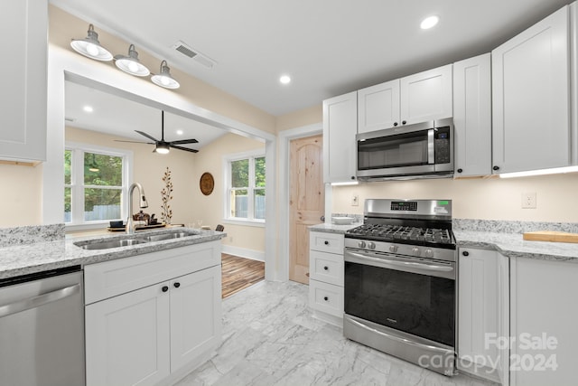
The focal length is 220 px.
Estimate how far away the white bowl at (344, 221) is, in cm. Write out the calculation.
Opposite edges: (331, 220), (355, 220)
Actual span ≈ 27.5 cm
Span in the image = 355 - 331 = 24 px
Depth = focal length · actual span / span in the image = 220 · 27.5 / 24 = 252.1 cm
